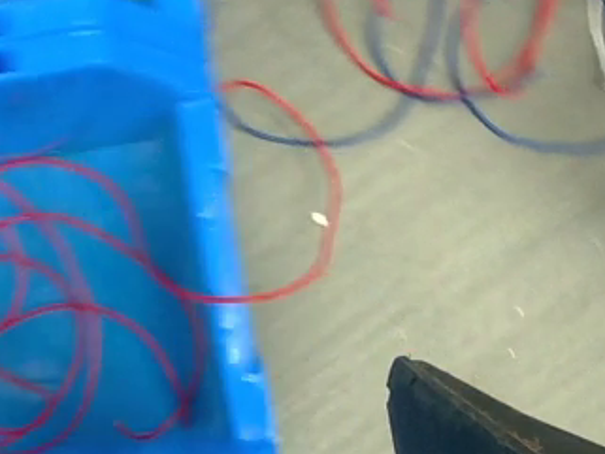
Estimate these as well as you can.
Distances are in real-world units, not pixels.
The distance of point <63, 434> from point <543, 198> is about 0.232 meters.
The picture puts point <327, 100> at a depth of 0.330 meters.
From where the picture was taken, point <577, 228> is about 0.345 meters away.
